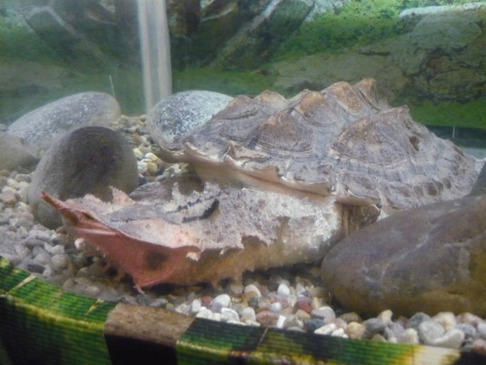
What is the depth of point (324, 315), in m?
0.49
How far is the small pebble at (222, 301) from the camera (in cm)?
52.1
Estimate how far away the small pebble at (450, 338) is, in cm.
39.0
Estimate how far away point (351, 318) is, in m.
0.42
